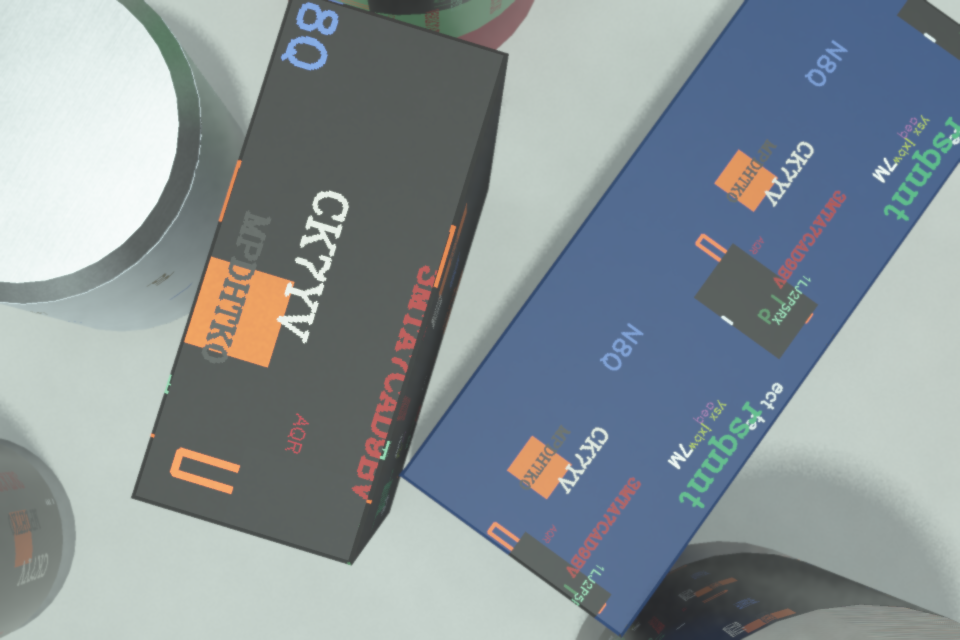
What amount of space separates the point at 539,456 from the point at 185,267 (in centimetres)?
9.7

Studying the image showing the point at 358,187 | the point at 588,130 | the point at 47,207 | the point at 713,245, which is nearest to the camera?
the point at 358,187

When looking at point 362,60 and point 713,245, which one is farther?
point 713,245

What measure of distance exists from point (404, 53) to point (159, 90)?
0.077 m

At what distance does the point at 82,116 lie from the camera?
33.5cm

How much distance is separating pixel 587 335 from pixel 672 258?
0.025 m

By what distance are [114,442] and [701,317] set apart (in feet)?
0.574

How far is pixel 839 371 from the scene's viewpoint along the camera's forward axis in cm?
44.5

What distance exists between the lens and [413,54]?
280 mm

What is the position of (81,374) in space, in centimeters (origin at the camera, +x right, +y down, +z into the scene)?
(-10.9, 1.5, 44.1)

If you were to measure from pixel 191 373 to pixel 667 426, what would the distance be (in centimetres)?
12.0

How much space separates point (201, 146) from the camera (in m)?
0.341

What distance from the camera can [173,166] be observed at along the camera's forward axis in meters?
0.335

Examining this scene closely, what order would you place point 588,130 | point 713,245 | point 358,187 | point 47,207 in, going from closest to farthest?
1. point 358,187
2. point 47,207
3. point 713,245
4. point 588,130

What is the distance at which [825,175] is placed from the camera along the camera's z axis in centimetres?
35.7

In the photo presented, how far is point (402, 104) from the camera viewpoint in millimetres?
279

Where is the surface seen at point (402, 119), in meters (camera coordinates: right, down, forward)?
(-0.013, -0.035, 0.279)

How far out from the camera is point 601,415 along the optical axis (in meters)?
0.353

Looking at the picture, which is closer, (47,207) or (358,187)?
(358,187)

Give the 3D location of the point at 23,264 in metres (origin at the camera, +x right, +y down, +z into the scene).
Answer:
(-0.094, -0.011, 0.333)

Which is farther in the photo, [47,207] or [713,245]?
[713,245]

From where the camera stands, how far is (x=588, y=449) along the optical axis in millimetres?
352

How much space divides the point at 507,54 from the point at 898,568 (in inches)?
8.89
